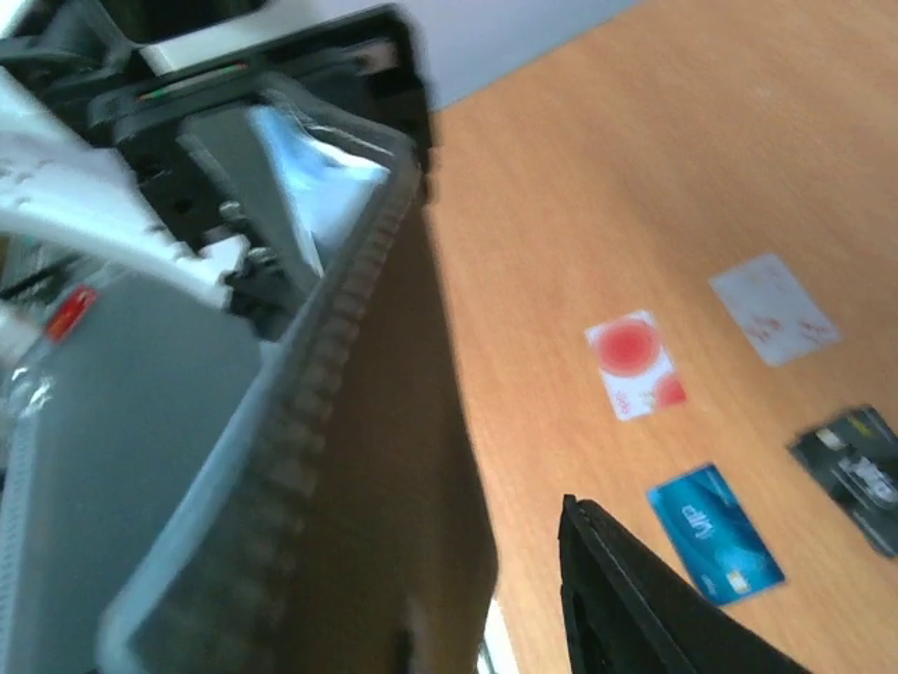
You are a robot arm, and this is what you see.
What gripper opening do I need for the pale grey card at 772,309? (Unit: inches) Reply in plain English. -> Measured across, the pale grey card at 772,309 comes to 2.3 in.
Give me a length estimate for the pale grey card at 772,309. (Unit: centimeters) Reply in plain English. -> Measured end to end, the pale grey card at 772,309 is approximately 8.6 cm.
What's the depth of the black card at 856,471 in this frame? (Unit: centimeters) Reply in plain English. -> The range from the camera to the black card at 856,471 is 36.0 cm.
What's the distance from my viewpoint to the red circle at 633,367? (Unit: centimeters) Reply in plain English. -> The red circle at 633,367 has a depth from the camera of 44.7 cm.
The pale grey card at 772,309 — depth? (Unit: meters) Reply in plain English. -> Relative to the camera, the pale grey card at 772,309 sits at a depth of 0.425 m.
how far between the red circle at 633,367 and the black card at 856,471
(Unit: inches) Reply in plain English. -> The real-world distance between the red circle at 633,367 and the black card at 856,471 is approximately 6.3 in.
